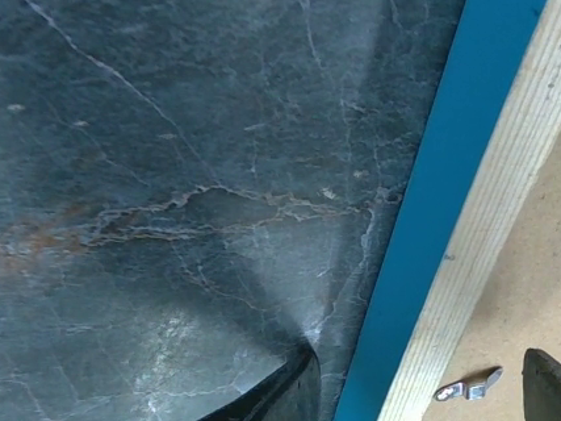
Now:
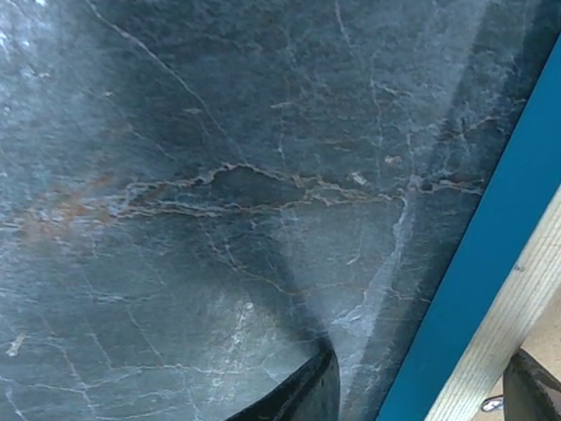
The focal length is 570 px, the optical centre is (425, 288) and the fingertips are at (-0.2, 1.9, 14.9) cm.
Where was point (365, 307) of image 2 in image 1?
[335, 317]
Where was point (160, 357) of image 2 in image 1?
[130, 384]
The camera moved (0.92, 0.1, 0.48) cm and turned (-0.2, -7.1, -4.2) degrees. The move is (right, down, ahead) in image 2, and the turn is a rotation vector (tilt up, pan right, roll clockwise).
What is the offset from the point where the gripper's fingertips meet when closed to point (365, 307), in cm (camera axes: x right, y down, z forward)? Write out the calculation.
In image 1: (335, 317)
Lens distortion: small
Corrected for the turn = (335, 317) rotated by (0.2, 7.1, 4.2) degrees = (405, 311)
Disparity in x = 405 - 365 = 40 px
Pixels from centre = 405 - 425 = -20 px
Depth = (focal length * move right - pixels from centre * move ahead) / disparity = (570 * 0.92 - (-20) * 0.48) / 40 = (524.4 - (-9.6)) / 40 = 534 / 40 = 13.3 cm
Right of the camera = (x - centre x) * depth / focal length = (365 - 425) * 13.3 / 570 = -1.4 cm
Down from the camera = (y - centre y) * depth / focal length = (307 - 288) * 13.3 / 570 = 0.4 cm
From the fingertips = (right, down, depth) - fingertips = (-1.4, 0.4, 13.3) - (-0.2, 1.9, 14.9) = (-1.2, -1.5, -1.6) cm
Between the fingers? no
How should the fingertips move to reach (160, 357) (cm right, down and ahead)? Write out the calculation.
In image 1: (130, 384)
Lens distortion: small
Corrected for the turn = (130, 384) rotated by (0.2, 7.1, 4.2) degrees = (209, 359)
Disparity in x = 209 - 160 = 49 px
Pixels from centre = 209 - 425 = -216 px
Depth = (focal length * move right - pixels from centre * move ahead) / disparity = (570 * 0.92 - (-216) * 0.48) / 49 = (524.4 - (-103.68)) / 49 = 628.08 / 49 = 12.8 cm
Right of the camera = (x - centre x) * depth / focal length = (160 - 425) * 12.8 / 570 = -6.0 cm
Down from the camera = (y - centre y) * depth / focal length = (357 - 288) * 12.8 / 570 = 1.5 cm
From the fingertips = (right, down, depth) - fingertips = (-6.0, 1.5, 12.8) - (-0.2, 1.9, 14.9) = (-5.8, -0.4, -2.1) cm
Between the fingers? no
